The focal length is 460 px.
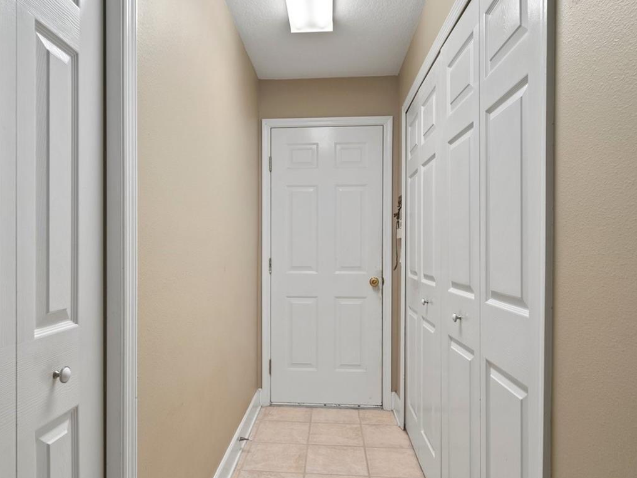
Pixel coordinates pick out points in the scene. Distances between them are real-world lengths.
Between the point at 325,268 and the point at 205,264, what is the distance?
159 cm

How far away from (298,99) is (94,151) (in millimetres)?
2594

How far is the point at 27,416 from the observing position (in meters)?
0.86

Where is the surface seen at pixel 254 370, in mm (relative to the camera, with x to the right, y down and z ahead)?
(-481, 984, 3375)

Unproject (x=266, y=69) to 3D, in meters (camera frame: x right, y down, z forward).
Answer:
(-0.39, -1.22, 3.40)

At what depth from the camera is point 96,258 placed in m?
1.15

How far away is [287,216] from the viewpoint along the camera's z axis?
11.6 ft

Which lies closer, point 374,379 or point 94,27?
point 94,27

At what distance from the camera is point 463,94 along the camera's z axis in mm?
1824

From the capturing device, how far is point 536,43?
3.94 ft

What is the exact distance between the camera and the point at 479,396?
5.21 feet

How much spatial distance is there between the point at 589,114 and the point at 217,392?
191 cm

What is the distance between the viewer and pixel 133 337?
1215 mm

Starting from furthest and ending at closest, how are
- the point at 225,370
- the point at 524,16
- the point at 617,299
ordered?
the point at 225,370, the point at 524,16, the point at 617,299

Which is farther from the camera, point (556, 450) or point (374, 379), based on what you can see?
point (374, 379)

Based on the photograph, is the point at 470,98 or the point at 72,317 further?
the point at 470,98

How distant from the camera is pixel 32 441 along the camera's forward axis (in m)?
0.88

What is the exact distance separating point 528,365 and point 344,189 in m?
2.43

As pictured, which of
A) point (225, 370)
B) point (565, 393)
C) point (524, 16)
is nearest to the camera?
point (565, 393)

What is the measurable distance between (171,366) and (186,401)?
25cm

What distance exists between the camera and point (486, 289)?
153cm

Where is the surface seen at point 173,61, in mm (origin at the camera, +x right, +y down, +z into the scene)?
(-508, -612, 1609)

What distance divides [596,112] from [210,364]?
5.71 feet
